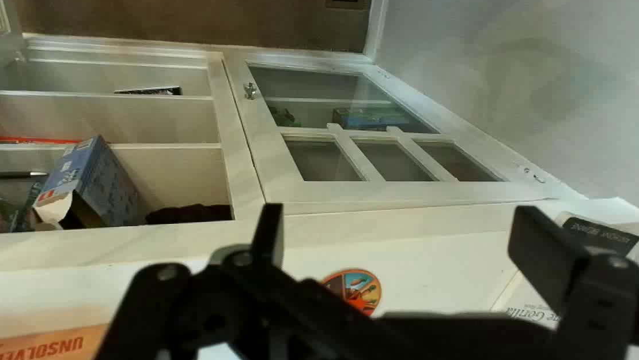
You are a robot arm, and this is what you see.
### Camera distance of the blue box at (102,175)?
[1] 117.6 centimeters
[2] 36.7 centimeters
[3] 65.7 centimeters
3

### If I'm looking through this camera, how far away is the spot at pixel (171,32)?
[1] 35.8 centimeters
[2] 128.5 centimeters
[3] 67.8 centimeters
2

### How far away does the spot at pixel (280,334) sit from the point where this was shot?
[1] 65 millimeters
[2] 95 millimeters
2

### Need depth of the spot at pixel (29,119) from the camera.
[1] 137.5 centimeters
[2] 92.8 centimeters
2

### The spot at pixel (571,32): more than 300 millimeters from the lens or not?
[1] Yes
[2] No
1

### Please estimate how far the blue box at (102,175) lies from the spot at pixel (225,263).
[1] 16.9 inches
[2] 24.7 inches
2

